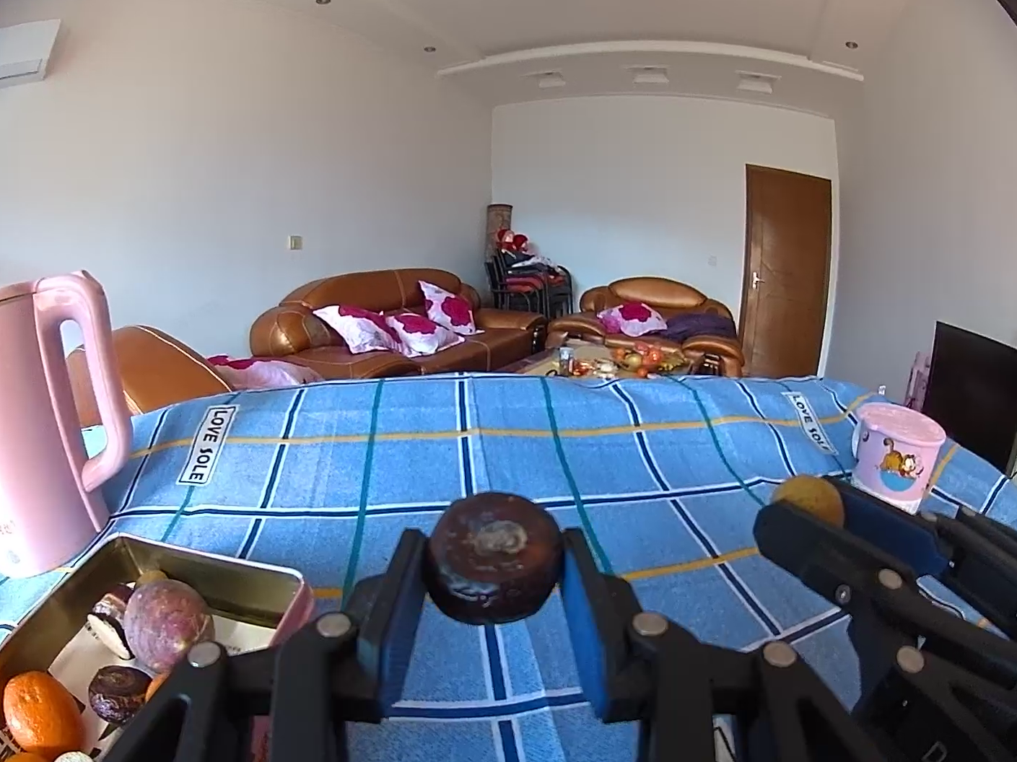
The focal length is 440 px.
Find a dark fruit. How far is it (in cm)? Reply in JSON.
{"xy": [496, 565], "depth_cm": 10.3}
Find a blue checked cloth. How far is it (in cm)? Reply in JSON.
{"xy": [505, 455], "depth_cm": 35.3}
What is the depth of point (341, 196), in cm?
262.1
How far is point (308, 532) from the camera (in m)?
0.279
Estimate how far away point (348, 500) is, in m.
0.308
